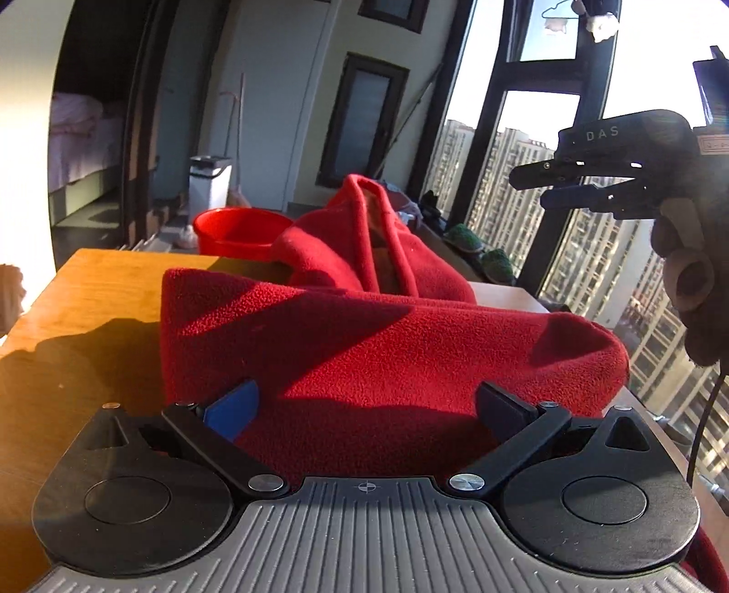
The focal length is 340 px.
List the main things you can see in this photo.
There is a red cloth, a red basin, a table, a dark gripper, another mechanical arm, windows and tall buildings outside.

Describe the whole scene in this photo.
A gripper camera looks across a table at a sunlit room, with bunched cloth filling the middle of the view. Another dark mechanical arm reaches in from the right, in front of large windows that look out on tall buildings. A doorway at the left opens onto a darker room with what looks like a bed.

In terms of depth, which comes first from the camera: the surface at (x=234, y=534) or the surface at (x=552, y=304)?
The surface at (x=234, y=534).

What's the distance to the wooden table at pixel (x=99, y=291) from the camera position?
231 mm.

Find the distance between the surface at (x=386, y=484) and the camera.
65 mm.

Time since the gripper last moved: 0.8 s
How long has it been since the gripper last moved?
It has been 0.8 s since the gripper last moved.

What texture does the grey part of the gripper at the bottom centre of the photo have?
Parallel raised ridges

